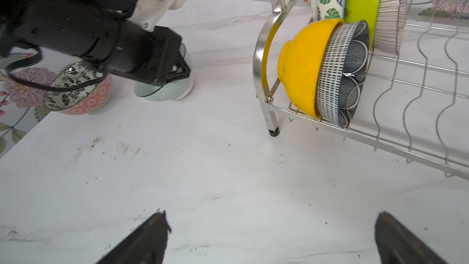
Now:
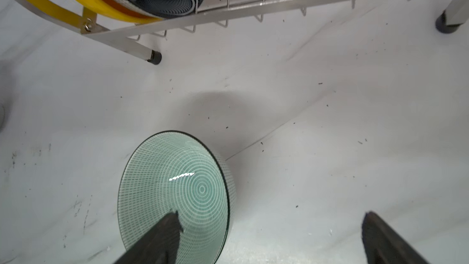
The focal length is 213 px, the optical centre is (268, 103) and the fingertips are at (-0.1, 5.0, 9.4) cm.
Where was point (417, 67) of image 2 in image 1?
out of view
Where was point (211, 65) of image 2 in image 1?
[323, 162]
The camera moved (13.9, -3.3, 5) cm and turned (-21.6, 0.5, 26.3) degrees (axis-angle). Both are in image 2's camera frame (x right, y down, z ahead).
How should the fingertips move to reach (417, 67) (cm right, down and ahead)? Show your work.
In image 1: out of view, so can't triangulate
Depth by eye ≈ 17.6 cm
Right of the camera ≈ 12.3 cm
Down from the camera ≈ -2.8 cm
From the fingertips = (right, down, depth) - fingertips = (12.3, -2.8, 17.6) - (-0.1, 5.0, 9.4) = (12.4, -7.8, 8.2) cm
Between the fingers? no
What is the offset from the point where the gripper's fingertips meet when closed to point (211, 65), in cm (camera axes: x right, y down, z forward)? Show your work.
In image 1: (323, 162)
Lens distortion: small
Corrected for the turn = (323, 162) rotated by (21.6, -0.5, -26.3) degrees = (323, 53)
Disparity in x = 323 - 211 = 112 px
Pixels from centre = 323 - 268 = 55 px
Depth = (focal length × move right - pixels from centre × move ahead) / disparity = (213 × 13.9 - 55 × 5) / 112 = (2960.7 - 275) / 112 = 2685.7 / 112 = 24.0 cm
Right of the camera ≈ -6.4 cm
Down from the camera ≈ -4.0 cm
From the fingertips = (right, down, depth) - fingertips = (-6.4, -4.0, 24.0) - (-0.1, 5.0, 9.4) = (-6.3, -9.0, 14.6) cm
Between the fingers? no
